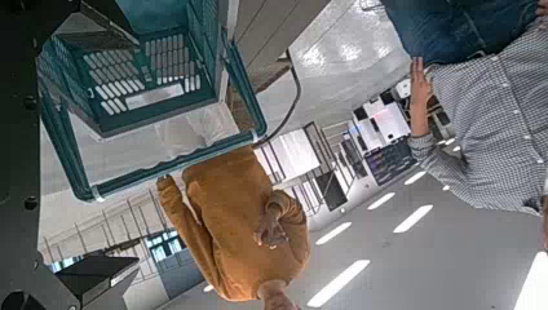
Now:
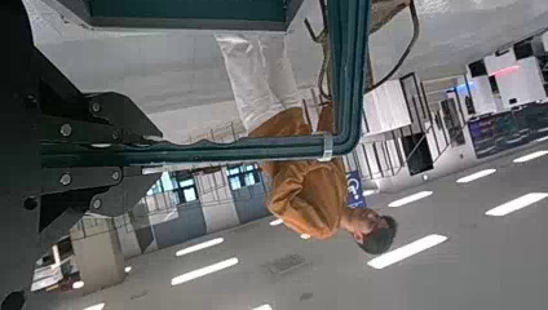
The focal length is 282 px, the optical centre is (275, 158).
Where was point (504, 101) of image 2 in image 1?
[385, 137]
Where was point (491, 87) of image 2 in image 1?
[373, 127]
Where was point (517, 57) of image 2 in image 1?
[385, 103]
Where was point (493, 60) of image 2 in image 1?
[369, 106]
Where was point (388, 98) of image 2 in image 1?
[296, 145]
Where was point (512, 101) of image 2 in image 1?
[390, 136]
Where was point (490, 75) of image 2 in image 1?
[370, 118]
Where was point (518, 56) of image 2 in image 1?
[385, 102]
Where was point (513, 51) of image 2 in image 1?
[381, 98]
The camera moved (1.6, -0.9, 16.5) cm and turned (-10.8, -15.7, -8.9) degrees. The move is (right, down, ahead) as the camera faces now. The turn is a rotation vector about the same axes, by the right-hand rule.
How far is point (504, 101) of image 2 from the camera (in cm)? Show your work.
In image 1: (385, 137)
Lens distortion: small
With the camera's turn undone = (385, 137) rotated by (10.8, 15.7, 8.9) degrees = (500, 102)
Parallax in x = 500 - 504 = -4 px, too small to triangulate
Depth ≈ 506.8 cm
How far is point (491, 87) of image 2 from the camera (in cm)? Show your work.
In image 1: (373, 127)
Lens distortion: small
With the camera's turn undone = (373, 127) rotated by (10.8, 15.7, 8.9) degrees = (487, 88)
Parallax in x = 487 - 491 = -4 px, too small to triangulate
Depth ≈ 516.7 cm
